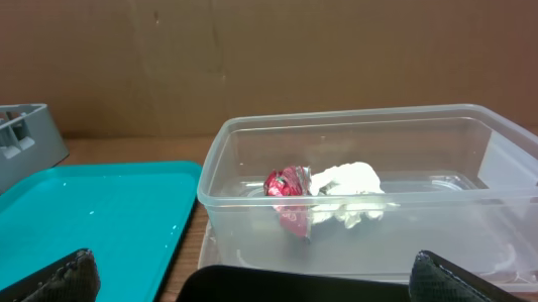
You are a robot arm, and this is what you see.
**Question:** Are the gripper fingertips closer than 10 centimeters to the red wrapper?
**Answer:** No

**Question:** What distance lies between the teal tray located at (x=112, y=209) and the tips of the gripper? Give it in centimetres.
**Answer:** 40.2

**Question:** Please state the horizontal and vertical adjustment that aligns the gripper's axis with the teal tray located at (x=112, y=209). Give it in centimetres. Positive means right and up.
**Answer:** (-19.3, -19.1)

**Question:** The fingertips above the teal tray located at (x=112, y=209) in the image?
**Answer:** No

